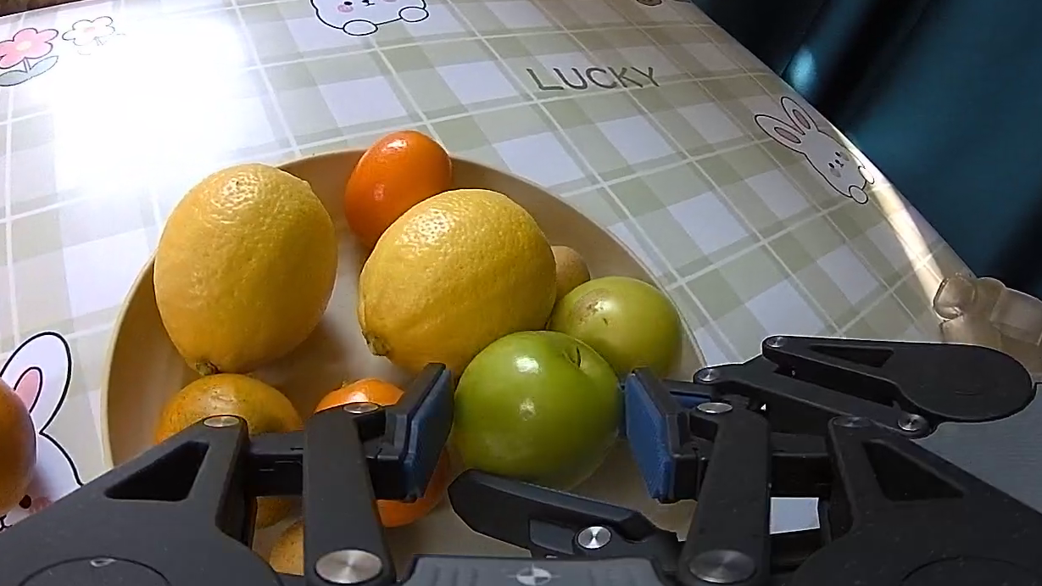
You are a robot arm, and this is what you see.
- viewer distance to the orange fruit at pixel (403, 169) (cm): 21
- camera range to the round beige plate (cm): 16
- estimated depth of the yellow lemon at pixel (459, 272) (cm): 17
